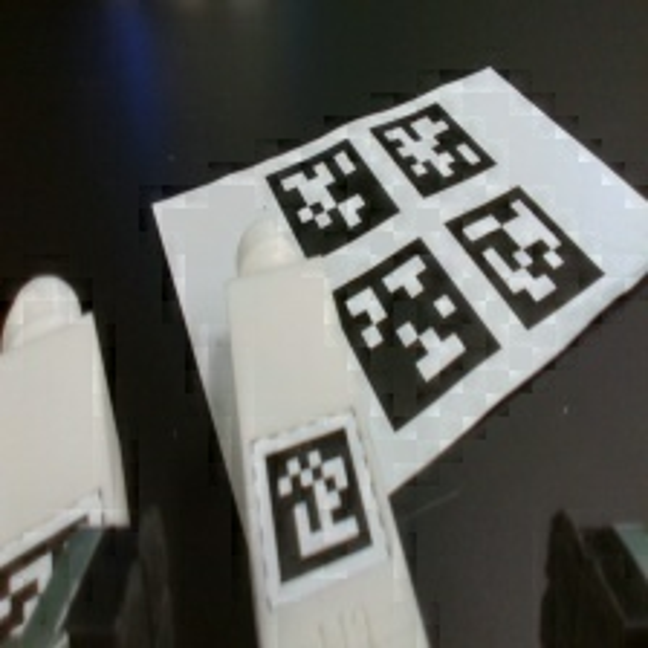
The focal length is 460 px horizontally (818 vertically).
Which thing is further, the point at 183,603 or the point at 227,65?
the point at 227,65

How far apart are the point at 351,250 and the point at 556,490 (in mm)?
95

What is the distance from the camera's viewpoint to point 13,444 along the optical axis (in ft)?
0.349

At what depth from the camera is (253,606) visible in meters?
0.121

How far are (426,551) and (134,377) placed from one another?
0.341ft

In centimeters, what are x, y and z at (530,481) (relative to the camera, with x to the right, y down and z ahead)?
(6.2, 2.8, 14.1)

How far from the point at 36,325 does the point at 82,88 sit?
7.09 inches

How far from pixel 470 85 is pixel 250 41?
0.146m

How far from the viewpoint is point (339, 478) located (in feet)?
0.339

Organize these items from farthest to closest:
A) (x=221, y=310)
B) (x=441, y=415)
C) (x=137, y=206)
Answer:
(x=137, y=206) → (x=221, y=310) → (x=441, y=415)

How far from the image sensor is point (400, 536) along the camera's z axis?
13.2cm

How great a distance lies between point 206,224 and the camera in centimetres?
20.6

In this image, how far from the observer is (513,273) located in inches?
7.50

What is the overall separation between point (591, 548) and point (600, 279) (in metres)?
0.132

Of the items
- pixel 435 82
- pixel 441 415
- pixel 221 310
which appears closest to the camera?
pixel 441 415

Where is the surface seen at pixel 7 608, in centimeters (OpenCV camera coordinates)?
(-6.2, 3.2, 8.8)

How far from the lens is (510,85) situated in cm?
28.2

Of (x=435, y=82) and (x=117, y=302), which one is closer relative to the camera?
(x=117, y=302)

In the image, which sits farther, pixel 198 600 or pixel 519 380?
pixel 519 380

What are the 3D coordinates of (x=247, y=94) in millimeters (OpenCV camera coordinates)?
(-48, -75, 273)

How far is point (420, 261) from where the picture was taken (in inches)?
7.63

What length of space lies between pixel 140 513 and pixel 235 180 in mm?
114

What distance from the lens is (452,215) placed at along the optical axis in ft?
0.692
